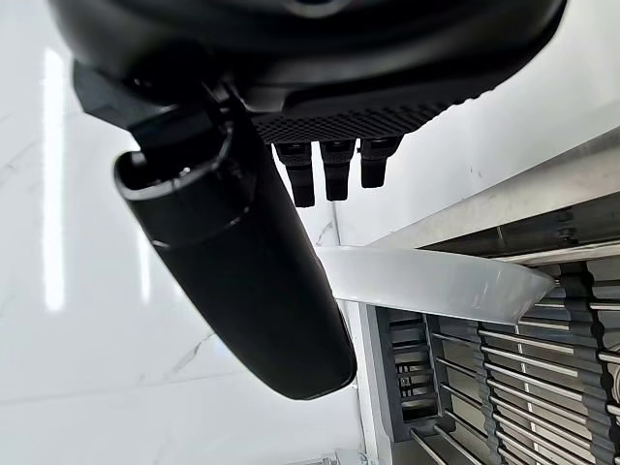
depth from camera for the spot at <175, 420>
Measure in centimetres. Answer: About 48.1 centimeters.
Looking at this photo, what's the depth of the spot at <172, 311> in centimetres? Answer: About 50.6 centimeters.
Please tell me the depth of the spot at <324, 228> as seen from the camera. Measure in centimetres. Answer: About 56.0 centimeters.
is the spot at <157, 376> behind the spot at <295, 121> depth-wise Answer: Yes.
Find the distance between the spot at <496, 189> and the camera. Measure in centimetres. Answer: About 18.3 centimeters.
